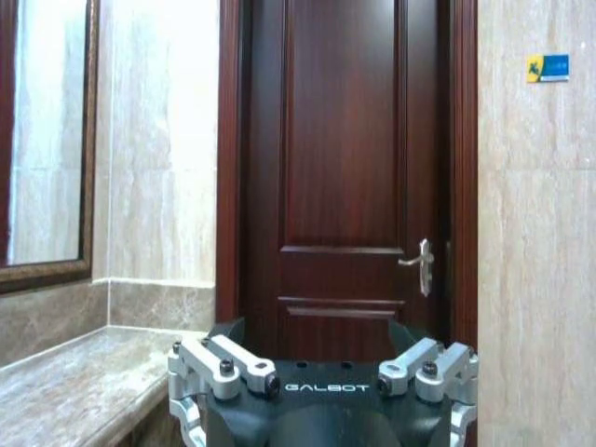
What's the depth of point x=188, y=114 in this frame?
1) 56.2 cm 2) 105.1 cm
2)
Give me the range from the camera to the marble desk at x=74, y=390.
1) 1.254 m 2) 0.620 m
2)
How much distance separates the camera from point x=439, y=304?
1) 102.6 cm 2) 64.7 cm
1)
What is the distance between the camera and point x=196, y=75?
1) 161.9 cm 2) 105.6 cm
2)
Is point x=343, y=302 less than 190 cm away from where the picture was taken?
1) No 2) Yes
2)
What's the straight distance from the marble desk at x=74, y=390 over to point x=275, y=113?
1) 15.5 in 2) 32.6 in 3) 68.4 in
2)
